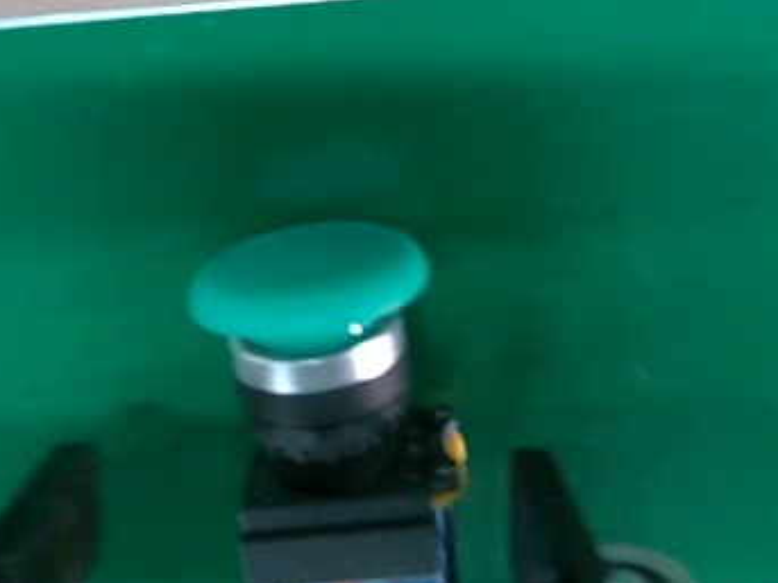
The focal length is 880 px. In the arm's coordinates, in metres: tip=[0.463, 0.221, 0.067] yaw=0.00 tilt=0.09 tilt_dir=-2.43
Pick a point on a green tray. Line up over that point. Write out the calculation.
Green tray: at (749, 218)
Going straight down, the gripper lands at: (310, 484)
Offset right in the picture ~ 0.078 m
Offset up in the picture ~ 0.050 m
Picture right, in the arm's axes = (cos(yaw), sin(yaw)) = (cos(0.00), sin(0.00)) = (1.000, 0.000)
Picture up, in the arm's axes = (-sin(yaw), cos(yaw)) = (0.000, 1.000)
Move = offset right * picture right + offset up * picture up = 0.078 * (1.000, 0.000) + 0.050 * (0.000, 1.000) = (0.078, 0.050) m
Target = tip + move = (0.463, 0.221) + (0.078, 0.050) = (0.541, 0.271) m
Distance to move = sqrt(0.078**2 + 0.050**2) = 0.093 m
Lined up before the move (within 0.02 m)? 0.093 >= 0.02, so no
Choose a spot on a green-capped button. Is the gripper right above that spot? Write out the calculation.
Green-capped button: at (296, 291)
Going straight down, the gripper lands at: (310, 484)
Offset right in the picture ~ 0.000 m
Offset up in the picture ~ 0.042 m
Picture right, in the arm's axes = (cos(yaw), sin(yaw)) = (cos(0.00), sin(0.00)) = (1.000, 0.000)
Picture up, in the arm's axes = (-sin(yaw), cos(yaw)) = (0.000, 1.000)
Move = offset right * picture right + offset up * picture up = 0.000 * (1.000, 0.000) + 0.042 * (0.000, 1.000) = (0.000, 0.042) m
Target = tip + move = (0.463, 0.221) + (0.000, 0.042) = (0.463, 0.263) m
Distance to move = sqrt(0.000**2 + 0.042**2) = 0.042 m
Lined up (within 0.02 m)? 0.042 >= 0.02, so no
